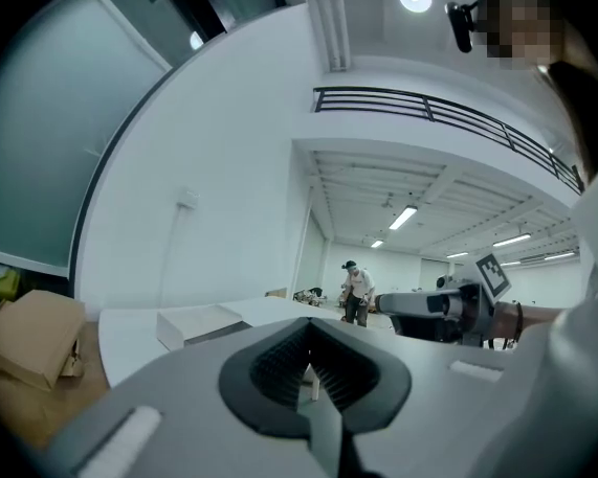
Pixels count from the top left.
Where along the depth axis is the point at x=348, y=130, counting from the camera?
around 140.5 centimeters
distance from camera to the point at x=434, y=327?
around 14.3 centimeters
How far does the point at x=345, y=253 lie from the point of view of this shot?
around 516.7 centimeters
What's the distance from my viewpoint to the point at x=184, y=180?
around 61.9 centimeters
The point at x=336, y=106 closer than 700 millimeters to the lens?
no
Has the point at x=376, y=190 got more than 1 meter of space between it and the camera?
yes
